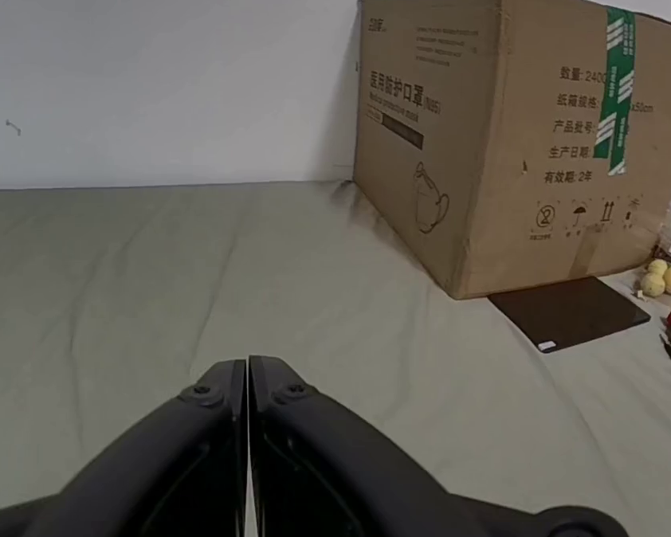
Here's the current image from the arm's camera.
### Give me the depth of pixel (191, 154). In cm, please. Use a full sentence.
The depth of pixel (191, 154) is 110 cm.

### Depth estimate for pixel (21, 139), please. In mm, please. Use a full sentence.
The estimated depth of pixel (21, 139) from the camera is 944 mm.

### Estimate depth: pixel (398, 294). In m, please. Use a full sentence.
The depth of pixel (398, 294) is 0.75 m.

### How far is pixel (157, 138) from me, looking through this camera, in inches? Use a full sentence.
Seen from the camera, pixel (157, 138) lies at a depth of 41 in.

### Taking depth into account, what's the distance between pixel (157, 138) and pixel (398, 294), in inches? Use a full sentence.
Taking depth into account, pixel (157, 138) and pixel (398, 294) are 29 in apart.

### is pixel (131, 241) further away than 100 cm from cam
No

